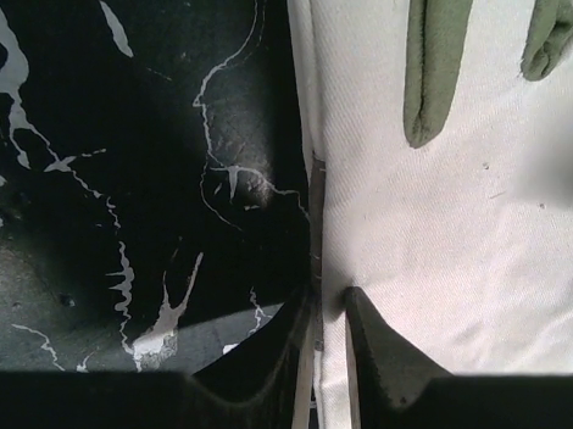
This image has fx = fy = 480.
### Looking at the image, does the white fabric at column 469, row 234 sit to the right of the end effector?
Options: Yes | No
Yes

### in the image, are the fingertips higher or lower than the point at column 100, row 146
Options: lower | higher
lower

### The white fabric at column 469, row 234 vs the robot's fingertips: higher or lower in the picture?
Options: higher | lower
higher

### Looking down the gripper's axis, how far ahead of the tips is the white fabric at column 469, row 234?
1.5 centimetres.

